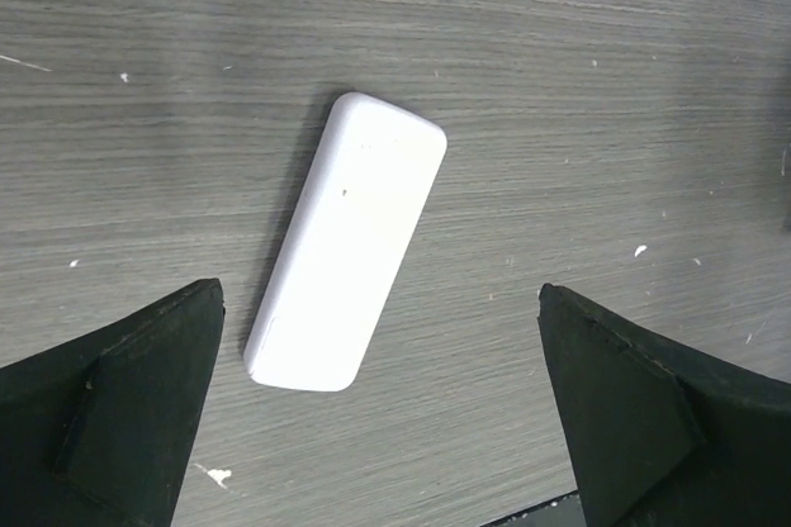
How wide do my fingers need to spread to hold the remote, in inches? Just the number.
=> 2.1
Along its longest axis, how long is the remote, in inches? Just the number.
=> 5.2
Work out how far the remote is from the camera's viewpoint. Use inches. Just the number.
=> 9.0
